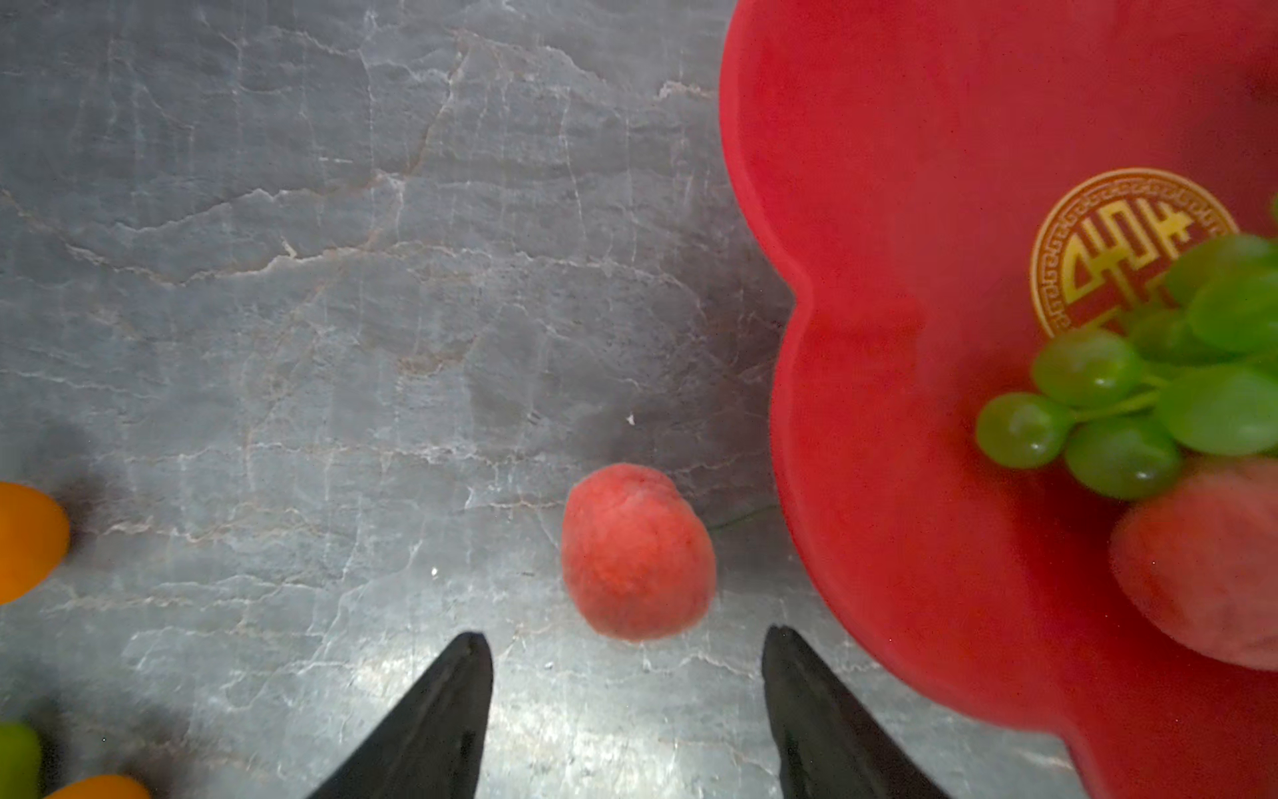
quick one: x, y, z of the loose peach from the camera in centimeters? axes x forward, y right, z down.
(9.8, 0.3, 3.1)
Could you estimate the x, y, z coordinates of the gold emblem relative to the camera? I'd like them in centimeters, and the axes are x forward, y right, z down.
(13.0, 14.0, -4.2)
